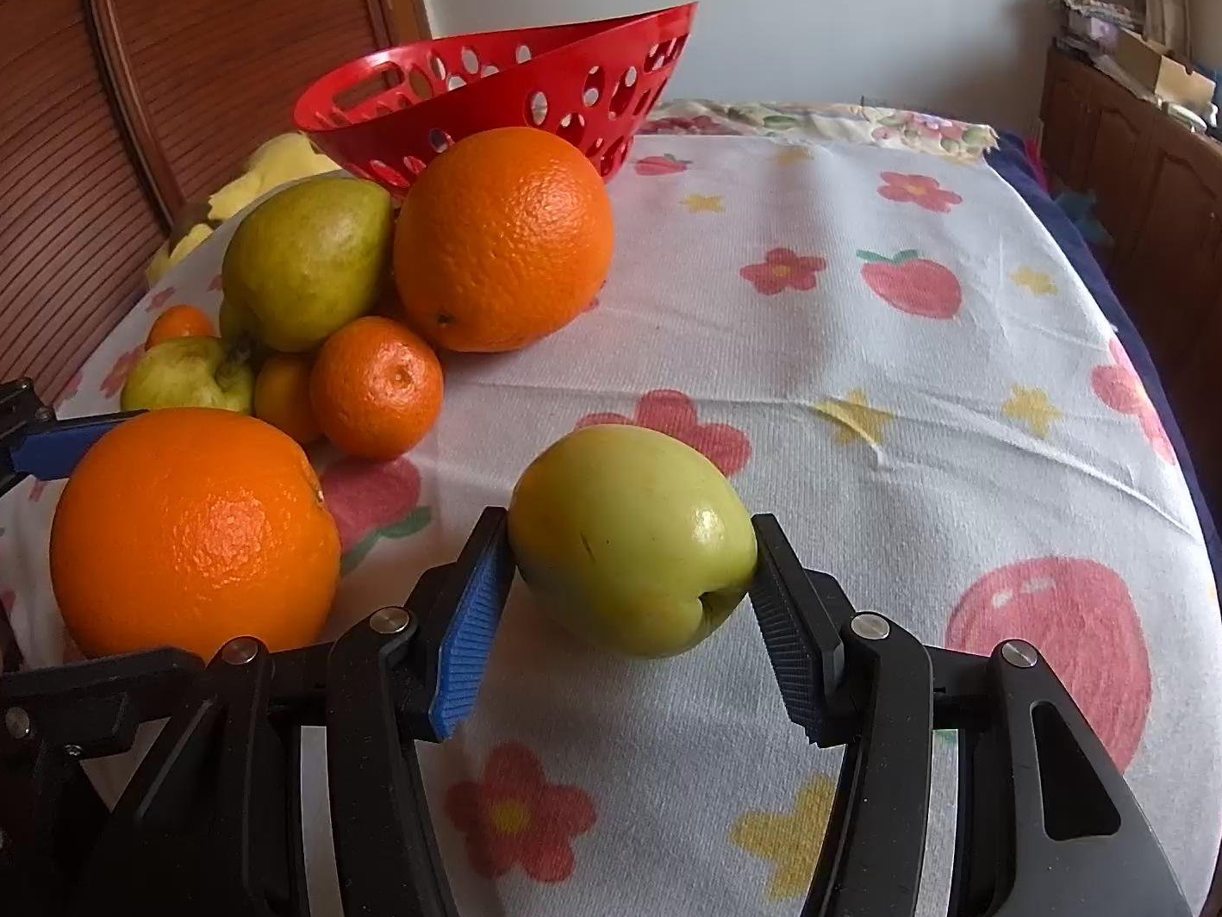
Query: Moving the flowered cloth seen at (901, 346) toward the green apple: is that a move to the left or to the right in this view?
A) right B) left
Result: B
Query: If the flowered cloth seen at (901, 346) stays put, does the green apple need a nudge closer to the camera or farther from the camera to meet it?
A) closer B) farther
Result: B
Query: Would the green apple turn out narrow enough for fingers spreading to 73 millimeters?
A) Yes B) No
Result: A
Query: From the green apple, which vertical direction in the image leads to the flowered cloth seen at (901, 346)? Select up or down.
A) up B) down
Result: A
